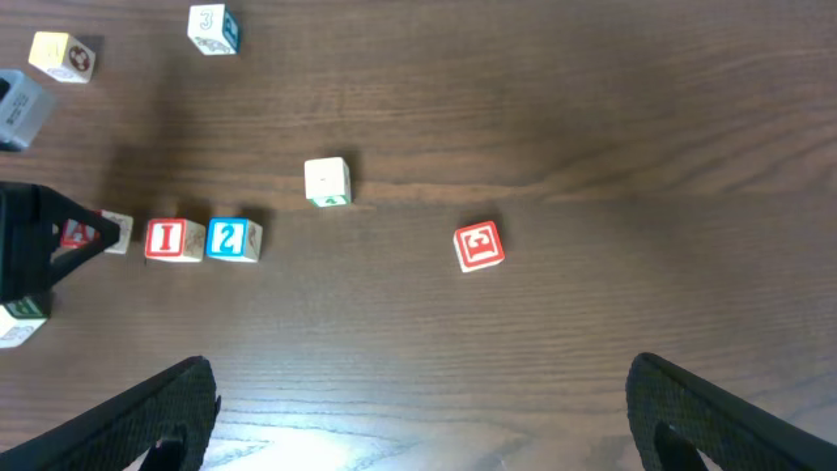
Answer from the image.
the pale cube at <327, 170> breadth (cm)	3
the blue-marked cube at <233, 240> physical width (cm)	4
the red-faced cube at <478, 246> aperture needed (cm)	3
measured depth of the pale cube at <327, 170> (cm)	33
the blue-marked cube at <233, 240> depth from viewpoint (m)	0.32
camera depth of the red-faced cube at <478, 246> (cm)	31
